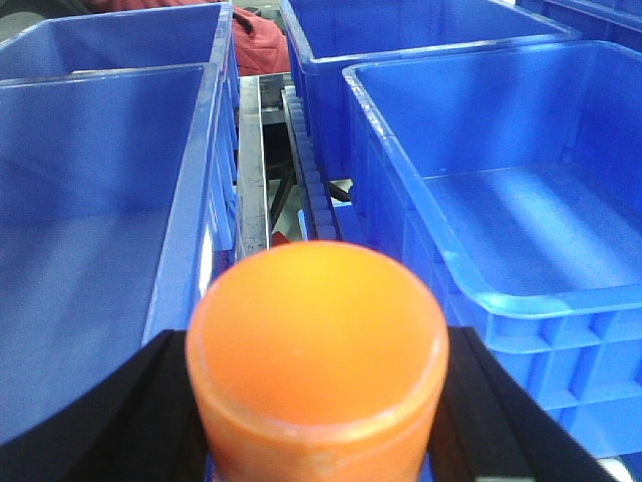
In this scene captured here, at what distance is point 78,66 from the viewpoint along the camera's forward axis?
0.854 metres

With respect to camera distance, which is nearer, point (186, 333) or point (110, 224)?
point (186, 333)

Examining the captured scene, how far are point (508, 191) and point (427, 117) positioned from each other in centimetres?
13.9

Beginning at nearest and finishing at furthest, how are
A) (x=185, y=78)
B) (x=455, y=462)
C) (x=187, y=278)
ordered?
(x=455, y=462), (x=187, y=278), (x=185, y=78)

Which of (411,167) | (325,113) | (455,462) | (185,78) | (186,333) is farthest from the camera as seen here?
(325,113)

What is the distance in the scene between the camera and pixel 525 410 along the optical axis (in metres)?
0.081

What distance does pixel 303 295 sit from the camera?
0.291ft

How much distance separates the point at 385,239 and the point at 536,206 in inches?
9.48

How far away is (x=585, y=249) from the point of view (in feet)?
1.721

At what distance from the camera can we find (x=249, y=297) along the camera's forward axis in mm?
89

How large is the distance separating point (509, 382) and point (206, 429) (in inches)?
2.11

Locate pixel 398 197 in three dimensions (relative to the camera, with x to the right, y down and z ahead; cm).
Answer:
(6.7, -1.6, 36.7)

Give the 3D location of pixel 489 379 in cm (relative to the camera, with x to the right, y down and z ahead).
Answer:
(3.2, 2.9, 8.9)

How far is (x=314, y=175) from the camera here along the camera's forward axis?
661 mm

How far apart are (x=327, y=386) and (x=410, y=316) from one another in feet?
0.067

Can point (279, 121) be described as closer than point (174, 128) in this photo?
No

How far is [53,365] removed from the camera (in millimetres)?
436

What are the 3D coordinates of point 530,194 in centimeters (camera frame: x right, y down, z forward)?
(27.2, -3.0, 61.1)

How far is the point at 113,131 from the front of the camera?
0.570 metres

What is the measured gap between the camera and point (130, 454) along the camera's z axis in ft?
0.251

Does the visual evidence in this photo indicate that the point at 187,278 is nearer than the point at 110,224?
Yes

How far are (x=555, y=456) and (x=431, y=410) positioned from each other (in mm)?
19

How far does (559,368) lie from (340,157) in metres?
0.435
